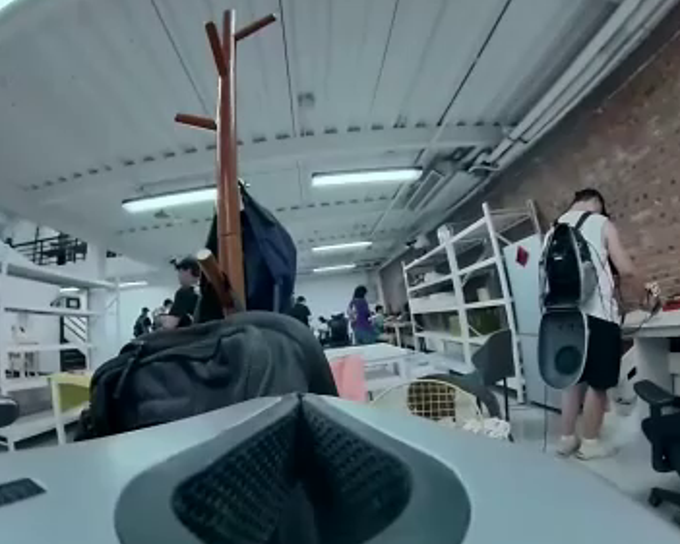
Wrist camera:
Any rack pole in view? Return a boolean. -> true
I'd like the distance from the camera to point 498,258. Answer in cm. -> Looks like 288 cm.
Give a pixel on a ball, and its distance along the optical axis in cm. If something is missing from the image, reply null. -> null
